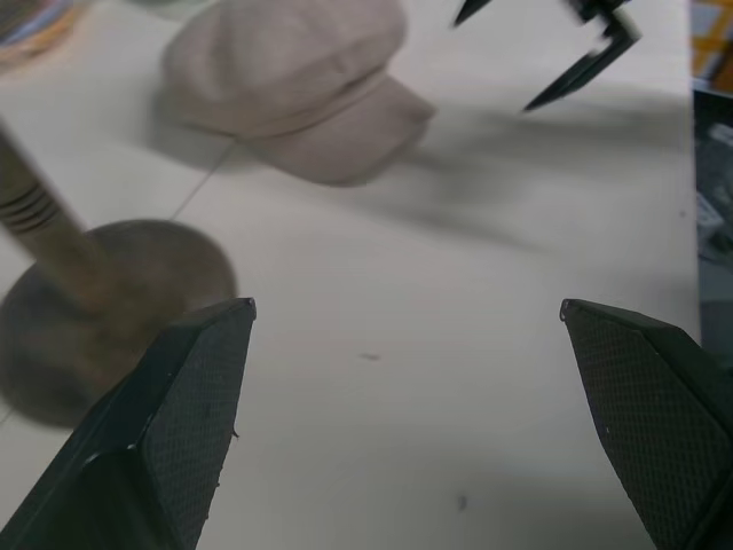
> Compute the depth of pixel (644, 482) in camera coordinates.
2.8 inches, roughly.
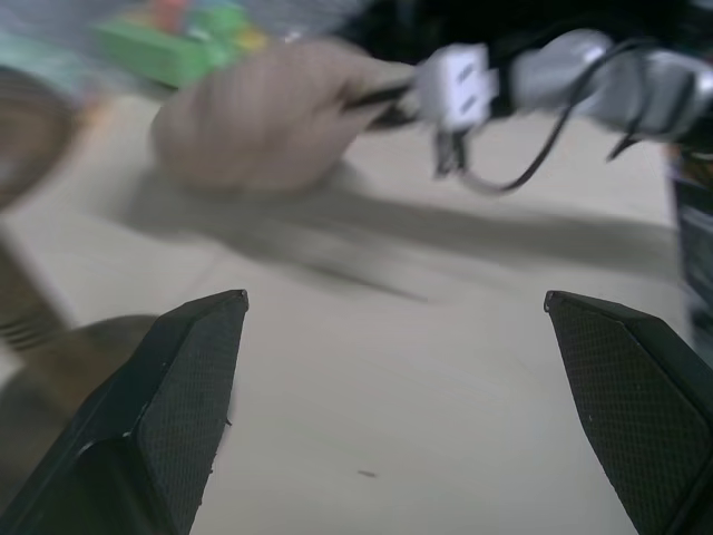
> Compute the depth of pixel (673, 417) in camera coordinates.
2.4 inches, roughly.
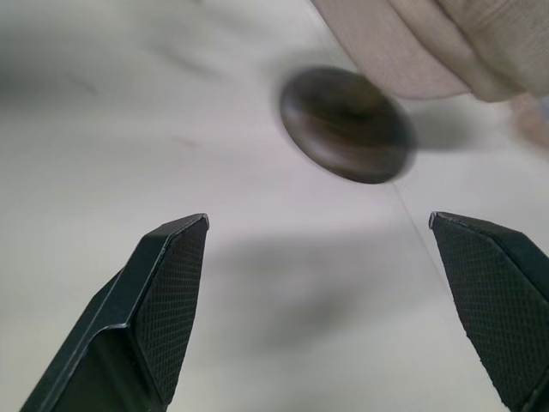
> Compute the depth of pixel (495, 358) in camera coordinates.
2.9 inches, roughly.
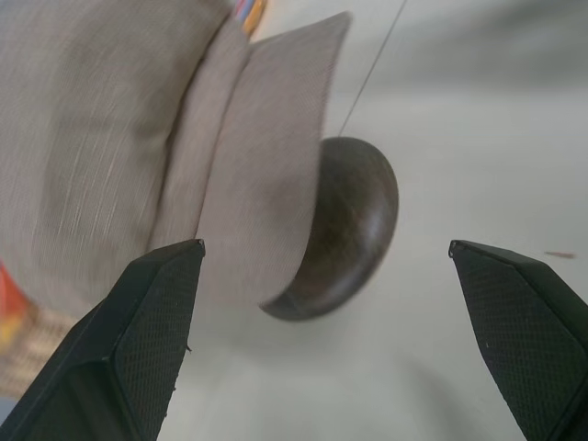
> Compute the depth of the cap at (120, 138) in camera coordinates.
6.7 inches, roughly.
